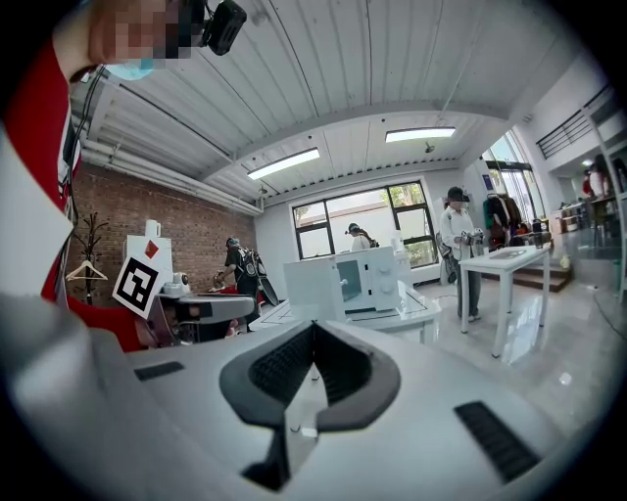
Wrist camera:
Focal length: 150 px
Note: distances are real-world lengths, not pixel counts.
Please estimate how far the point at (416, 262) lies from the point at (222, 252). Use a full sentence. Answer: The point at (222, 252) lies at a distance from the point at (416, 262) of about 4.49 m.
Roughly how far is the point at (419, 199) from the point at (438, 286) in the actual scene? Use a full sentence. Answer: The distance from the point at (419, 199) to the point at (438, 286) is 2.16 m.
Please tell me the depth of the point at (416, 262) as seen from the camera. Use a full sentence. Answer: The z-distance from the camera to the point at (416, 262) is 3.22 m.
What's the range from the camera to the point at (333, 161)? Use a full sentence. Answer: The camera sees the point at (333, 161) at a depth of 2.74 m.
